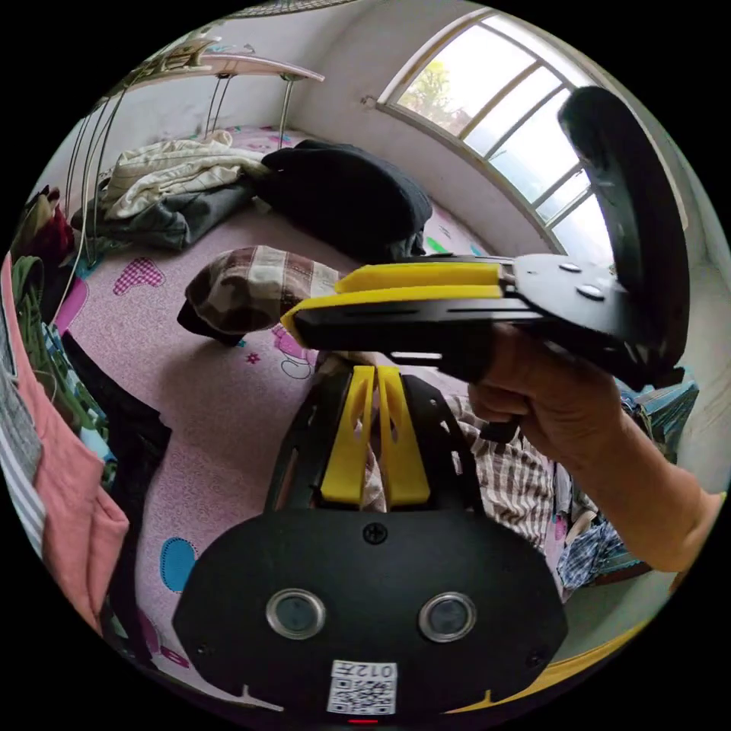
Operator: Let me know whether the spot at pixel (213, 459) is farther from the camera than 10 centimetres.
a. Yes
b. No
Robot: a
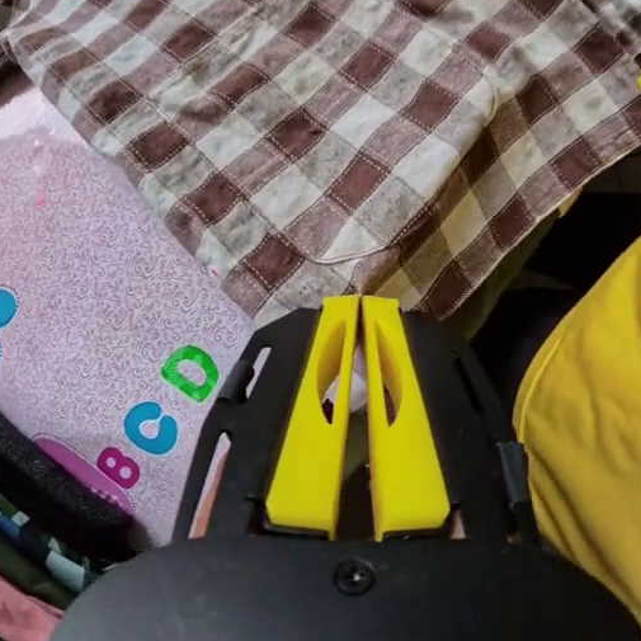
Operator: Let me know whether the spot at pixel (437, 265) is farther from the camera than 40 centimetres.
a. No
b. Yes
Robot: a
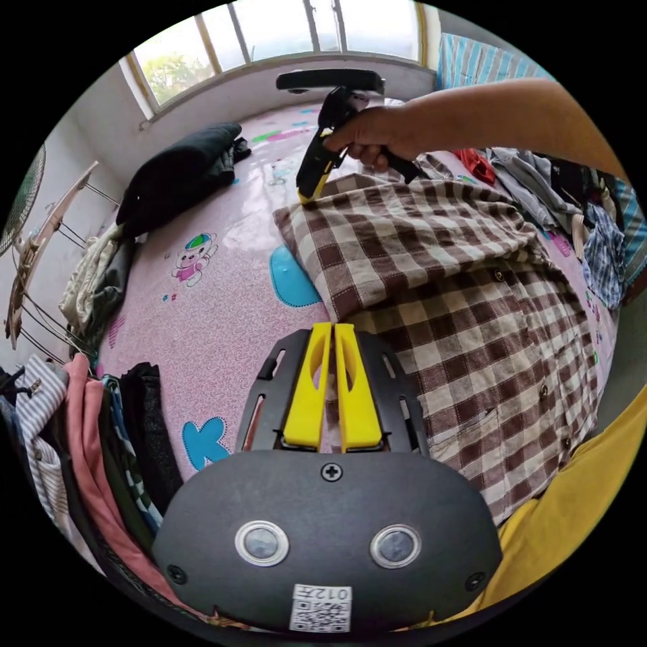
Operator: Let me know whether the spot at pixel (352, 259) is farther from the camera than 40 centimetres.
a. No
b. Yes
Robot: a
